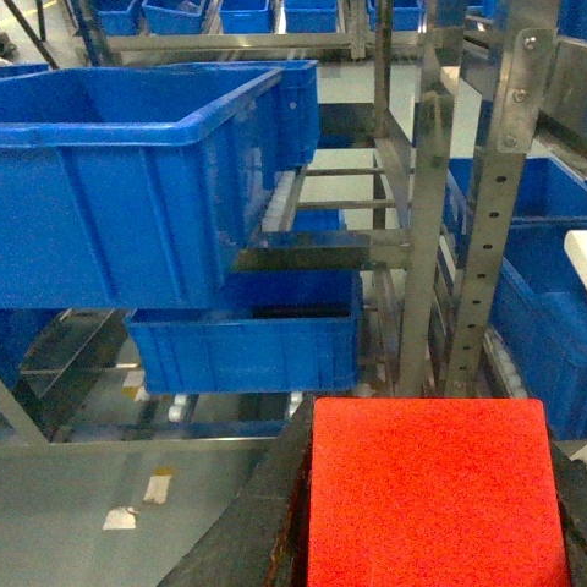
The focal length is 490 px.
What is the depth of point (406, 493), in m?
0.067
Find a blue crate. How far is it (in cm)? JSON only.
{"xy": [118, 192], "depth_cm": 39.4}
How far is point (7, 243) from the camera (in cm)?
41.9
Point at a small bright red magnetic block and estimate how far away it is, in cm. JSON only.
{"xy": [433, 489], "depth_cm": 6.8}
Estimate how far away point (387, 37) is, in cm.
102.7
